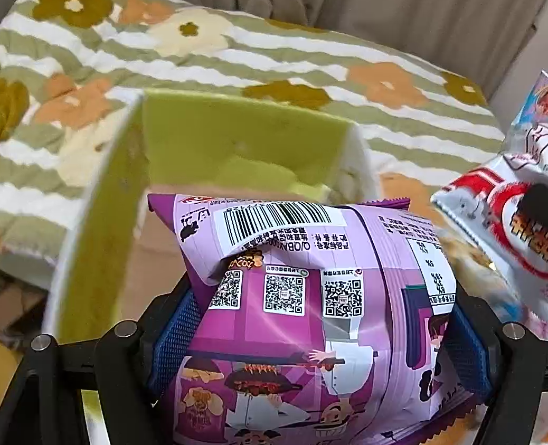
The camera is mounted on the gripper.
Roughly how far is the spot at pixel column 302, row 294 from the spot at pixel column 210, row 378 in the actual scene?
3 cm.
How far apart, point to point, are the spot at pixel column 343, row 67 and the spot at pixel column 540, row 299?
100 cm.
depth of the spot at pixel column 292, row 109
34 cm.
